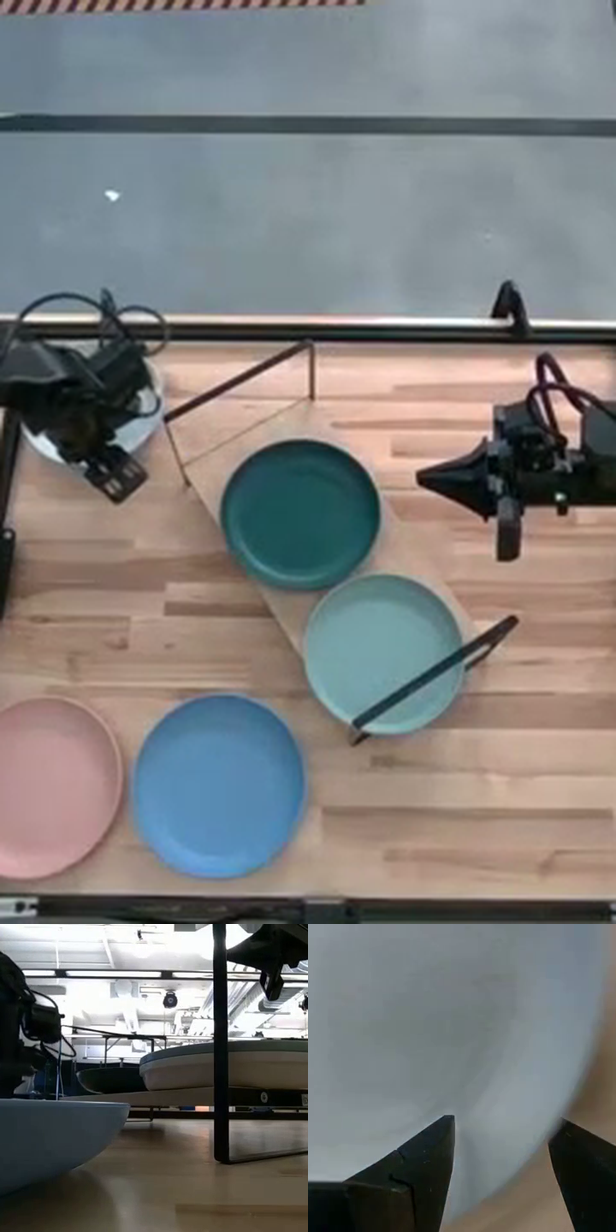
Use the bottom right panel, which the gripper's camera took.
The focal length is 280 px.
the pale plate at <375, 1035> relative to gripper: Left by 53 millimetres / up by 34 millimetres / forward by 16 millimetres.
